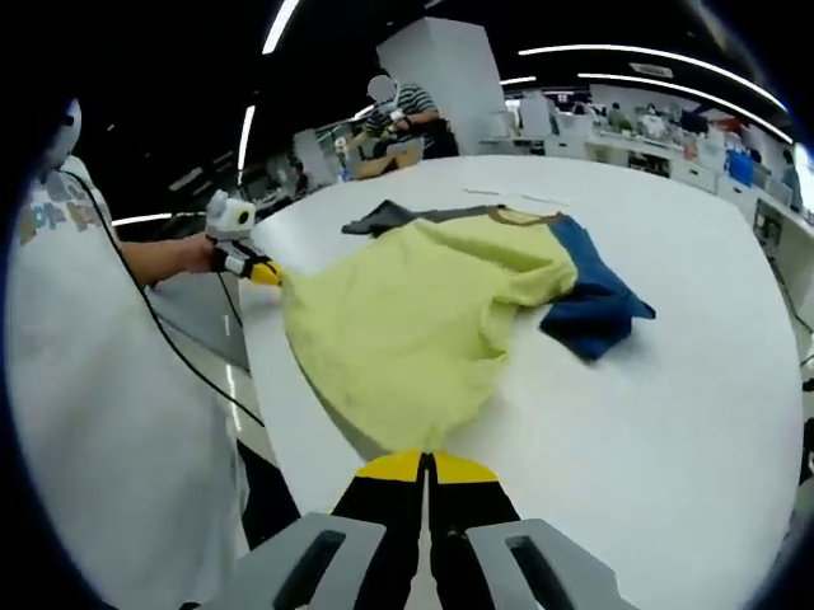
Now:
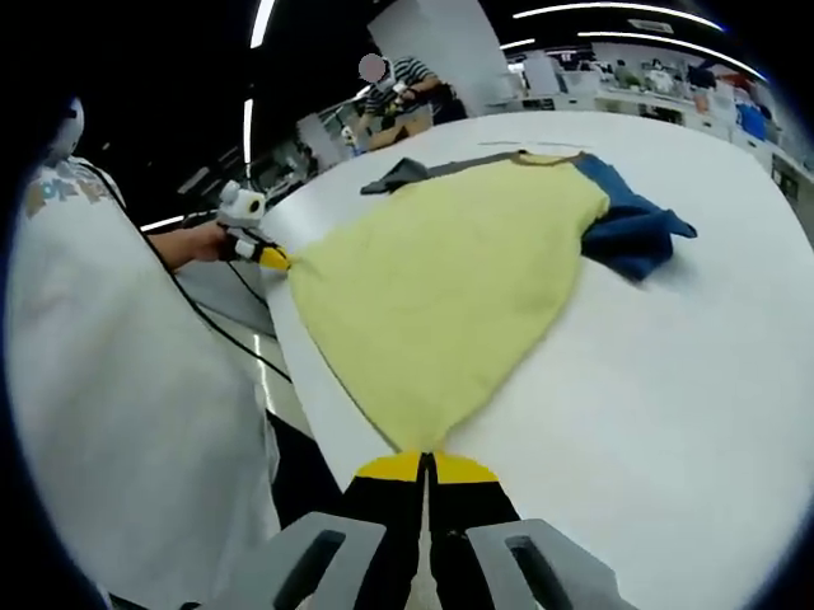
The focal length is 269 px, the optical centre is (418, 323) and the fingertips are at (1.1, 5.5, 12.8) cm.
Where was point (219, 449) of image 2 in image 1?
[196, 476]
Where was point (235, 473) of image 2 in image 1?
[210, 501]
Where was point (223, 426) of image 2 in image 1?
[199, 455]
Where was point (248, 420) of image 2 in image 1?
[222, 450]
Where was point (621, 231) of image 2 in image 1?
[581, 314]
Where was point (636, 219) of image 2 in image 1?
[599, 300]
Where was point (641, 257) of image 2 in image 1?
[597, 339]
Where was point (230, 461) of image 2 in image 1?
[206, 490]
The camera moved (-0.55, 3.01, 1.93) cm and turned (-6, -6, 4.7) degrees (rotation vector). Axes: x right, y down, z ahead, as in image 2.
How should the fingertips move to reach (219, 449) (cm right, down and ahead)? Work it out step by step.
In image 1: (196, 476)
Lens distortion: too large to triangulate
Depth ≈ 15.6 cm
Right of the camera ≈ -16.2 cm
Down from the camera ≈ 10.2 cm
From the fingertips = (right, down, depth) - fingertips = (-16.2, 10.2, 15.6) - (1.1, 5.5, 12.8) = (-17.3, 4.7, 2.8) cm
Would closing now pinch that exact spot? no
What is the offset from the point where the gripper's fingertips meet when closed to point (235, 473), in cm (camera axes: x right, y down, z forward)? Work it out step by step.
In image 1: (210, 501)
Lens distortion: too large to triangulate
Depth ≈ 16.2 cm
Right of the camera ≈ -15.5 cm
Down from the camera ≈ 12.7 cm
From the fingertips = (right, down, depth) - fingertips = (-15.5, 12.7, 16.2) - (1.1, 5.5, 12.8) = (-16.6, 7.2, 3.4) cm
Would closing now pinch that exact spot? no
